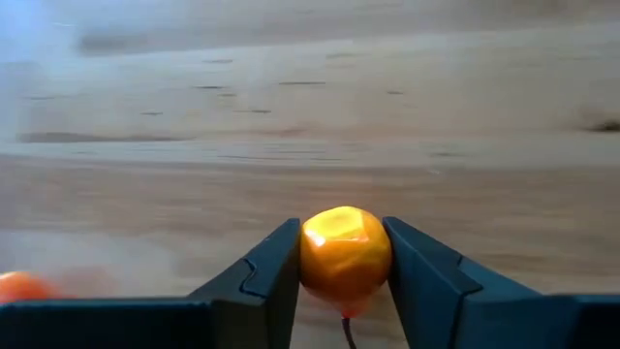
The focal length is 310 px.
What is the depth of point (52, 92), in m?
0.166
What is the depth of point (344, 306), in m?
0.091
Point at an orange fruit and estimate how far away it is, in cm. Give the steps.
Location: (345, 240)
Opposite edges: (313, 295), (371, 214)
Size in the image = sqrt((371 - 313)**2 + (295 - 214)**2) = 100 px
Physical size ~ 2.9 cm
Distance = focal length * physical size / size in the image = 310 * 2.9 / 100 = 9.0 cm
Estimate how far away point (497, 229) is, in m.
0.114
